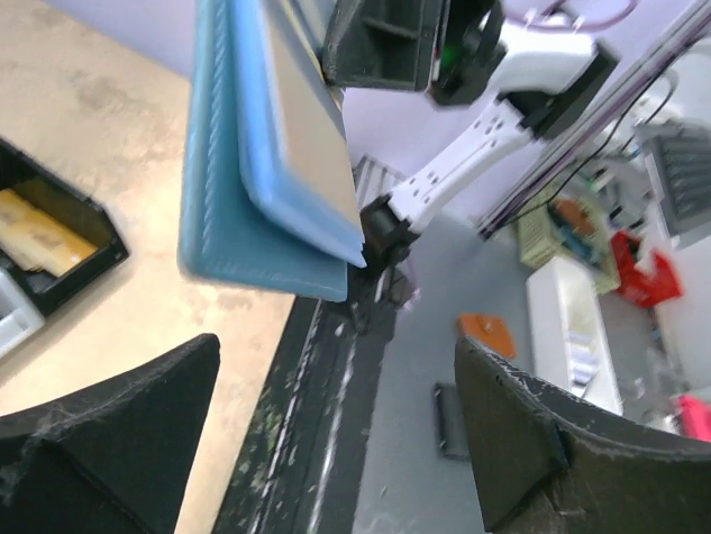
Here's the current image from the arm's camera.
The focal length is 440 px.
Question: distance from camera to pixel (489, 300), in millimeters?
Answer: From the viewpoint of this photo, pixel (489, 300) is 833 millimeters away.

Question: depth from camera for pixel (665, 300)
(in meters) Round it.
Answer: In camera coordinates, pixel (665, 300) has a depth of 2.84 meters.

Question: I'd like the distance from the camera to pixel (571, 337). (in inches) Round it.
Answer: Looking through the camera, pixel (571, 337) is about 30 inches away.

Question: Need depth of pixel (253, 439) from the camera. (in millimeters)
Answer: The depth of pixel (253, 439) is 506 millimeters.

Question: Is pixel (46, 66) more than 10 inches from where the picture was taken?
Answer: yes

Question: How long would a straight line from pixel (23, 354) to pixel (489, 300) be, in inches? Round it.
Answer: A string stretched from pixel (23, 354) to pixel (489, 300) would measure 28 inches.

